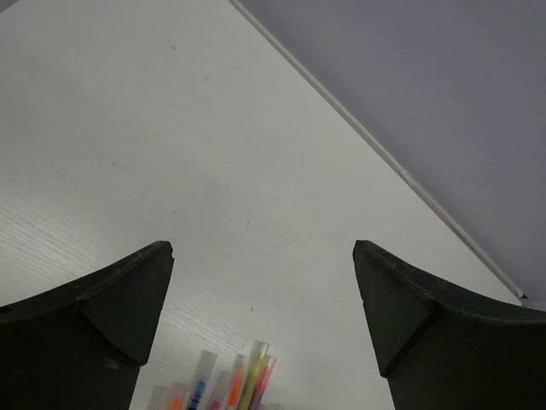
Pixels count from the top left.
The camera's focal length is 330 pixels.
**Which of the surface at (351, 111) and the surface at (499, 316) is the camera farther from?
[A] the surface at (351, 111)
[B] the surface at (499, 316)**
A

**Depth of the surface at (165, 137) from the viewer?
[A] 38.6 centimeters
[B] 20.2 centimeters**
A

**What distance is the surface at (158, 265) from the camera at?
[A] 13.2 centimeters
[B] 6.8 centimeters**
A

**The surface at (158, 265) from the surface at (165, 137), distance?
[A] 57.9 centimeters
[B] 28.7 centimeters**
B

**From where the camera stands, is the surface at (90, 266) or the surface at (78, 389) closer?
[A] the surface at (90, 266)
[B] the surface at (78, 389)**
B

